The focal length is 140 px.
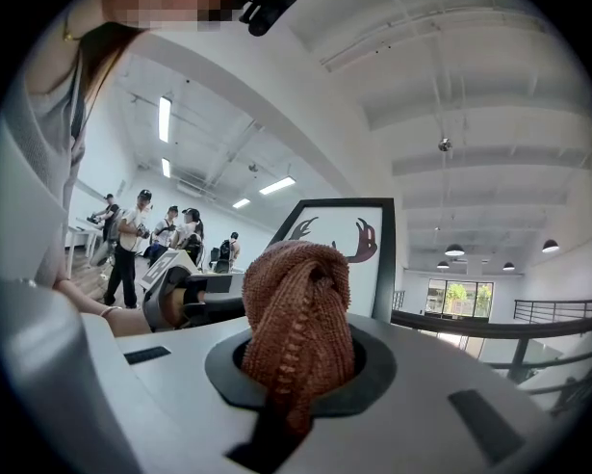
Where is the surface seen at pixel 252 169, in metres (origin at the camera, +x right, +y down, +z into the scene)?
(-1.007, -1.564, 3.114)

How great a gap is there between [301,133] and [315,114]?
36.3 cm

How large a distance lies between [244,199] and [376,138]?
15.551ft

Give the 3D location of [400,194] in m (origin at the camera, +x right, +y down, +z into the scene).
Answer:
(3.202, -1.314, 3.755)

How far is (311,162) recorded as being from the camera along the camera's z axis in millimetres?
1397

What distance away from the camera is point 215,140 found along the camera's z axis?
10.389ft

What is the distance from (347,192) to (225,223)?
657.5 cm

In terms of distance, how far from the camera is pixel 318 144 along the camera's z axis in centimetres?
119.0

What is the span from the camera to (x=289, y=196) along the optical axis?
5.73 meters

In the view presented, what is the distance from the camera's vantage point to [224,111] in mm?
2298

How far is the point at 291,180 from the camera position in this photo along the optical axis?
3.24 metres

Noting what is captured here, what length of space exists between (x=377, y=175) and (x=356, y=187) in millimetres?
1118

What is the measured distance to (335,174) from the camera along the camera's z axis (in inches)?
59.06

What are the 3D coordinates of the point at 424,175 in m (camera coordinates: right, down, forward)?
(3.184, -1.530, 2.735)

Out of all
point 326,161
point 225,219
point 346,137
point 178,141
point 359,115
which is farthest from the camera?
point 225,219

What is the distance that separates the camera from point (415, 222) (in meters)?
4.48

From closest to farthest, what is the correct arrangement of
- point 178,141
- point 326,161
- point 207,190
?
point 326,161 → point 178,141 → point 207,190

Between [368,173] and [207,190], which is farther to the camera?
[207,190]

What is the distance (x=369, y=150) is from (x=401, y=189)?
7.502 feet

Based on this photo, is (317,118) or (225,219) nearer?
(317,118)

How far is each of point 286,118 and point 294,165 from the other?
3.08m

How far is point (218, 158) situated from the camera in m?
3.92
